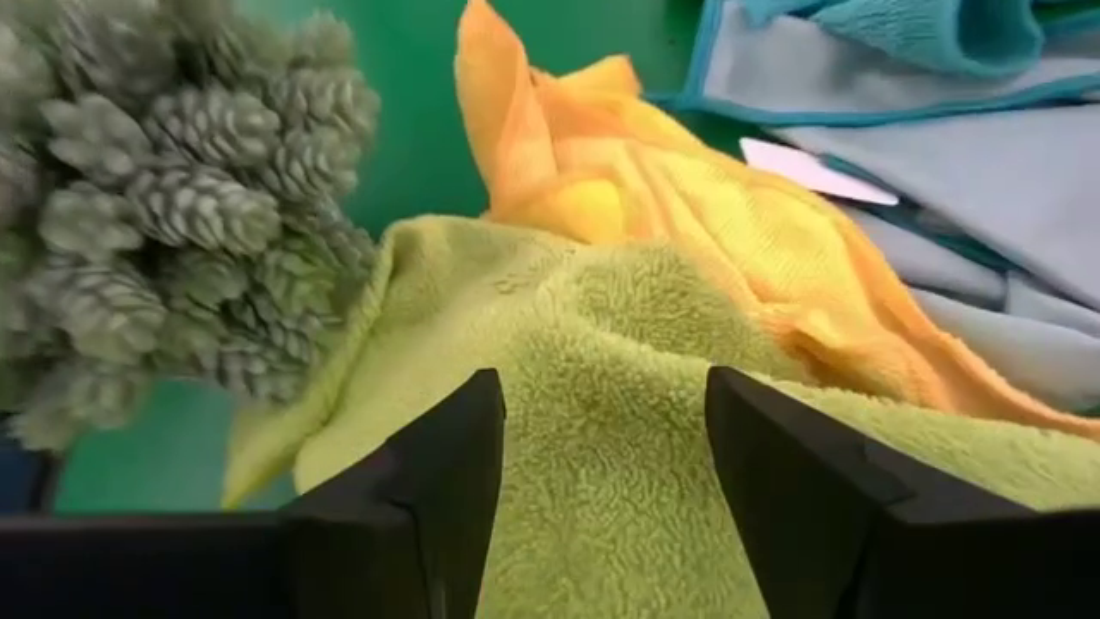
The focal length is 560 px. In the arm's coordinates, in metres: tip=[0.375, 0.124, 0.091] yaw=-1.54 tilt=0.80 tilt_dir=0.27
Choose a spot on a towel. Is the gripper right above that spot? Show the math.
Towel: pixel (602, 325)
Spot straight below the gripper: (609, 415)
Error right in the picture ≈ -0.001 m
Error up in the picture ≈ 0.021 m
Picture right, in the arm's axes = (cos(yaw), sin(yaw)) = (cos(-1.54), sin(-1.54)) = (0.031, -1.000)
Picture up, in the arm's axes = (-sin(yaw), cos(yaw)) = (1.000, 0.031)
Move = error right · picture right + error up · picture up = -0.001 · (0.031, -1.000) + 0.021 · (1.000, 0.031) = (0.021, 0.002) m
New position = tip + move = (0.375, 0.124) + (0.021, 0.002) = (0.396, 0.126) m
Length of the move = √(0.021² + 0.002²) = 0.021 m
Lined up (within 0.02 m)? 0.021 ≥ 0.02, so no
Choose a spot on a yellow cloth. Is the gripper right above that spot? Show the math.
Yellow cloth: pixel (602, 174)
Spot straight below the gripper: (609, 415)
Error right in the picture ≈ -0.003 m
Error up in the picture ≈ 0.086 m
Picture right, in the arm's axes = (cos(yaw), sin(yaw)) = (cos(-1.54), sin(-1.54)) = (0.031, -1.000)
Picture up, in the arm's axes = (-sin(yaw), cos(yaw)) = (1.000, 0.031)
Move = error right · picture right + error up · picture up = -0.003 · (0.031, -1.000) + 0.086 · (1.000, 0.031) = (0.086, 0.006) m
New position = tip + move = (0.375, 0.124) + (0.086, 0.006) = (0.461, 0.130) m
Length of the move = √(0.086² + 0.006²) = 0.086 m
Lined up (within 0.02 m)? 0.086 ≥ 0.02, so no
